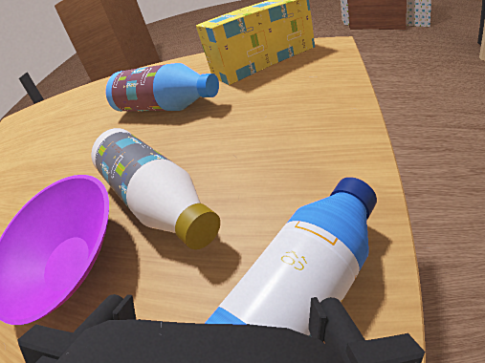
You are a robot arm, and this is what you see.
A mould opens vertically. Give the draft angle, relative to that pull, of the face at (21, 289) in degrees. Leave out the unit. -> 52
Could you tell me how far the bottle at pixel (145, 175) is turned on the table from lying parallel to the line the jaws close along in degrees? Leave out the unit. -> 46
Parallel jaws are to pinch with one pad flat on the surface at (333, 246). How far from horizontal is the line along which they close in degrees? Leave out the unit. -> 64
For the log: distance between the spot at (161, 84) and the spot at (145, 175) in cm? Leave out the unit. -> 18
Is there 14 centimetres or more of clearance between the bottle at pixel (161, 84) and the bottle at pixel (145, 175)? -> no
